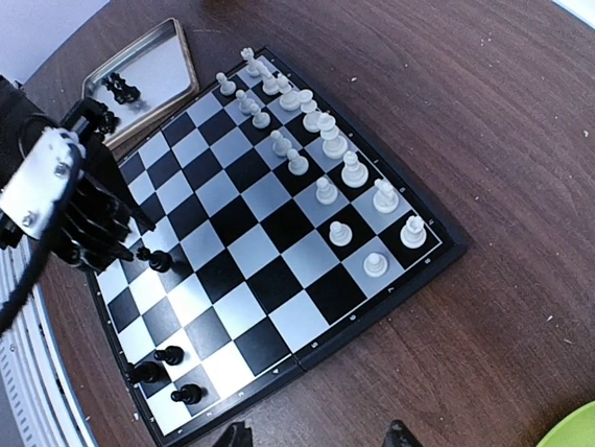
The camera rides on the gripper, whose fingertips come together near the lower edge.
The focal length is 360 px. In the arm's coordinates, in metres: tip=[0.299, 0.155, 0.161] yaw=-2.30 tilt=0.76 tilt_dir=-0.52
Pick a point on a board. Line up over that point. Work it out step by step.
Board: pixel (274, 272)
Going straight down, the gripper lands at: (359, 394)
Offset right in the picture ~ -0.057 m
Offset up in the picture ~ 0.087 m
Picture right, in the arm's axes = (cos(yaw), sin(yaw)) = (cos(-2.30), sin(-2.30)) = (-0.666, -0.746)
Picture up, in the arm's axes = (-sin(yaw), cos(yaw)) = (0.746, -0.666)
Move = offset right * picture right + offset up * picture up = -0.057 * (-0.666, -0.746) + 0.087 * (0.746, -0.666) = (0.103, -0.015) m
Target = tip + move = (0.299, 0.155) + (0.103, -0.015) = (0.402, 0.140) m
Distance to move = sqrt(0.103**2 + (-0.015)**2) = 0.104 m
Lined up before moving (within 0.02 m)? 0.104 >= 0.02, so no
